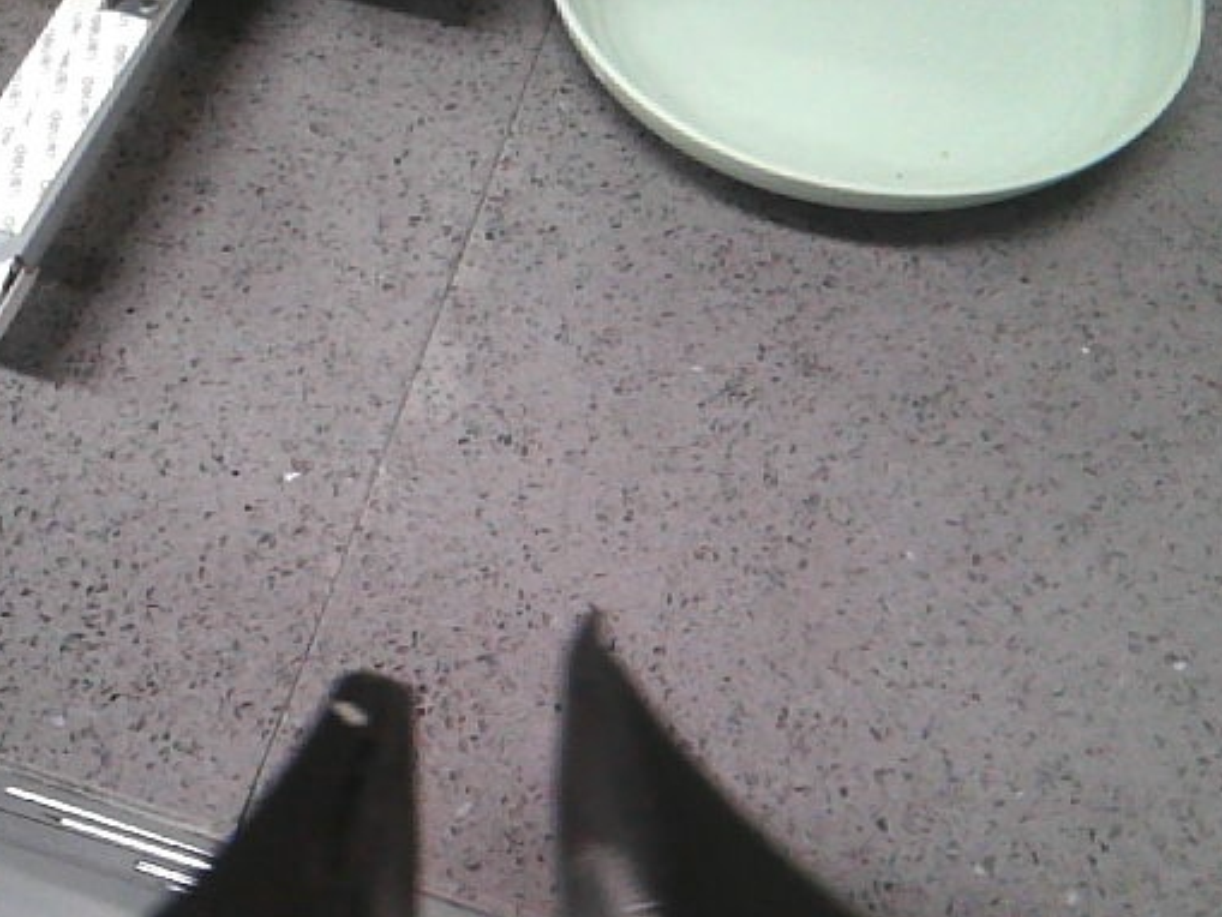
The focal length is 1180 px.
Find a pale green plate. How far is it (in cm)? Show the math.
Location: (846, 44)
Edges: (577, 46), (1196, 46)
Apparent span = 1196 − 577 = 619 px
True span ≈ 18.0 cm
Depth = focal length × true span / apparent span = 1180 × 18.0 / 619 = 34.3 cm
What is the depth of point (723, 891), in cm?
7.4
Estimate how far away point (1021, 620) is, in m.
0.289
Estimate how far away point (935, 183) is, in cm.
34.5
